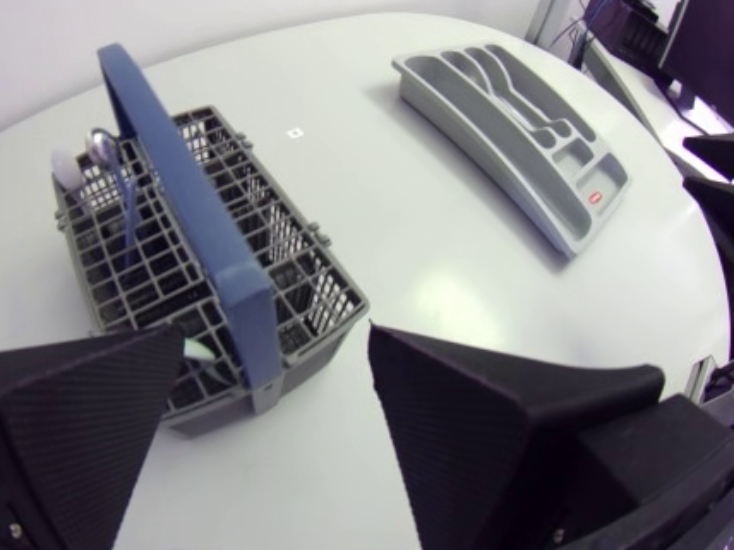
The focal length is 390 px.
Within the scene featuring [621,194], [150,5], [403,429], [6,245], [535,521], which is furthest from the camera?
[621,194]

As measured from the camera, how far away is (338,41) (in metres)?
0.59

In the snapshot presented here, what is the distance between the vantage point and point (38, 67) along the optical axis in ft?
1.11

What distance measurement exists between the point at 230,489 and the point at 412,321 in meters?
0.22

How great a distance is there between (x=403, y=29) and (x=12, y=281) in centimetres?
77.5

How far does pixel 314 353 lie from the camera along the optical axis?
0.697 feet

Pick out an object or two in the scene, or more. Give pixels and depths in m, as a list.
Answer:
- handle [244,321]: 0.131 m
- spoon [107,151]: 0.216 m

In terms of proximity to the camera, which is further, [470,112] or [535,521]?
[470,112]

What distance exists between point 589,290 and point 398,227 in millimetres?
262

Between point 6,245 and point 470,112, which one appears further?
point 470,112

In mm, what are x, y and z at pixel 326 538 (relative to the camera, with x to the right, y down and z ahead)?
(-20, 210, 256)

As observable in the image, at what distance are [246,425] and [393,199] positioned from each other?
28.1 centimetres

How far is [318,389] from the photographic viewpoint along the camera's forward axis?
1.029 ft

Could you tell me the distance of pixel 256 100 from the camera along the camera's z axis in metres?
0.47

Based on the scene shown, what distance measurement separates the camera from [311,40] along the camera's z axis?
575 mm

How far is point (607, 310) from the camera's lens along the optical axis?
0.43 metres

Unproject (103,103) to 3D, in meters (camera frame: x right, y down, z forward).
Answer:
(-0.360, -0.238, 0.412)

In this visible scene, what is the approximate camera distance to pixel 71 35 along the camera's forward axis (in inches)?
13.47
